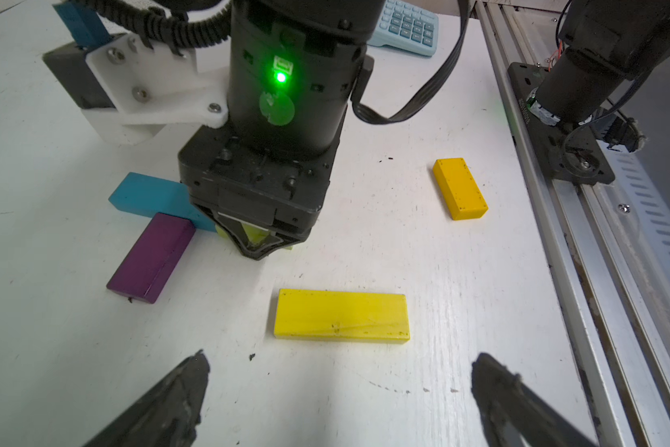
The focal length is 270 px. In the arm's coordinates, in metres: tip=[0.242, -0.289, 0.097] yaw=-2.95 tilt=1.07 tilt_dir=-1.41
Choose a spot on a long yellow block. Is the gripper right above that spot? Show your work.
Long yellow block: pixel (342, 319)
Where the gripper would land: (331, 388)
Offset right in the image ≈ 0.006 m
Offset up in the image ≈ 0.037 m
Image right, in the arm's axes = (cos(yaw), sin(yaw)) = (cos(-2.95), sin(-2.95)) = (-0.982, -0.190)
Image up, in the arm's axes = (-sin(yaw), cos(yaw)) = (0.190, -0.982)
Move = offset right × image right + offset up × image up = 0.006 × (-0.982, -0.190) + 0.037 × (0.190, -0.982) = (0.001, -0.037) m
New position = tip + move = (0.242, -0.289) + (0.001, -0.037) = (0.243, -0.326) m
Length of the move = √(0.001² + (-0.037)²) = 0.037 m
Lined up (within 0.02 m)? 0.037 ≥ 0.02, so no
